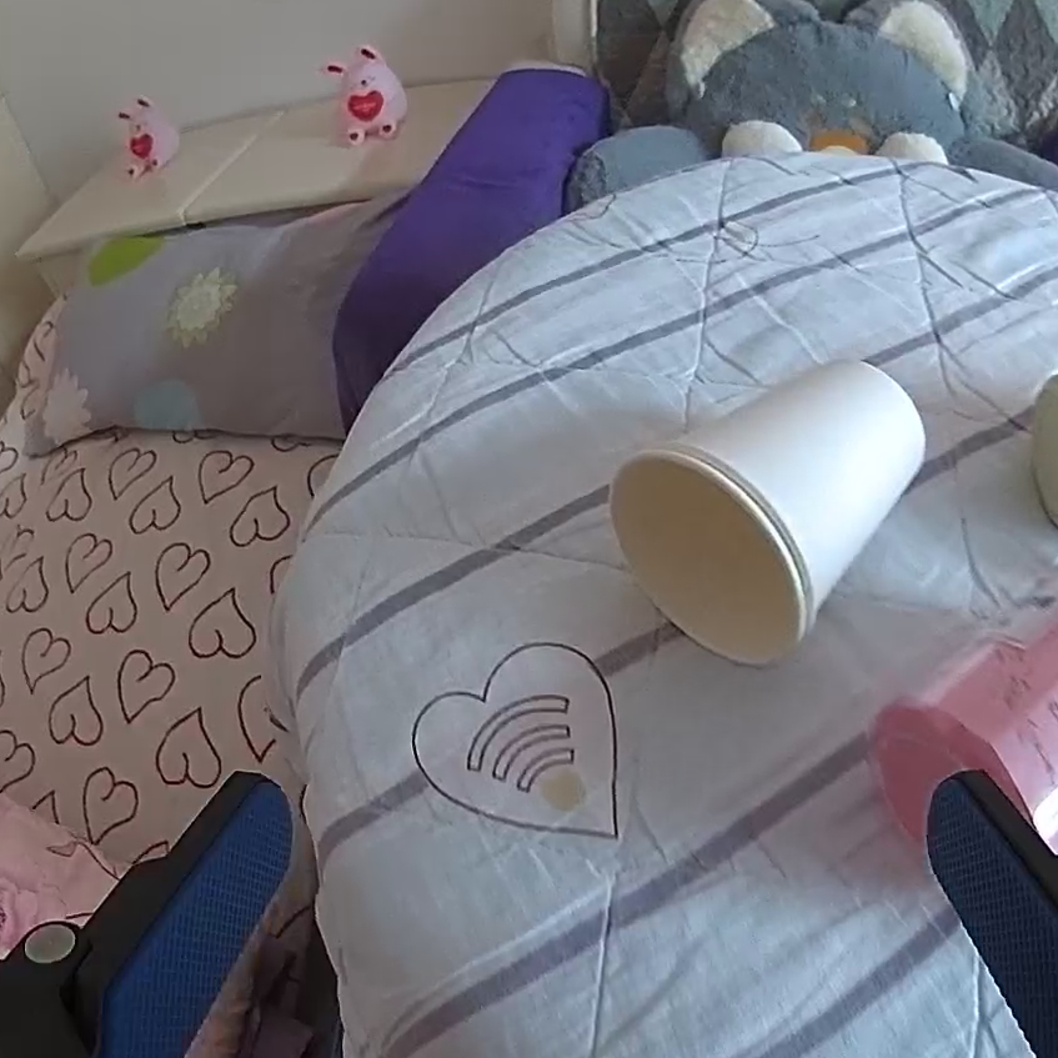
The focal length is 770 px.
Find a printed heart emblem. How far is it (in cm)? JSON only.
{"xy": [520, 752], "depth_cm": 23.0}
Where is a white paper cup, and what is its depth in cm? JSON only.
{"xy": [742, 521], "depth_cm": 20.1}
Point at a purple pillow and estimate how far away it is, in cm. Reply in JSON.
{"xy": [492, 189], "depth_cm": 72.2}
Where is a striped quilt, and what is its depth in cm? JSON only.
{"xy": [652, 967], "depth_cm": 19.0}
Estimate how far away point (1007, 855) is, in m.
0.08
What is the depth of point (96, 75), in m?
1.15
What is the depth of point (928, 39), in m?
0.73
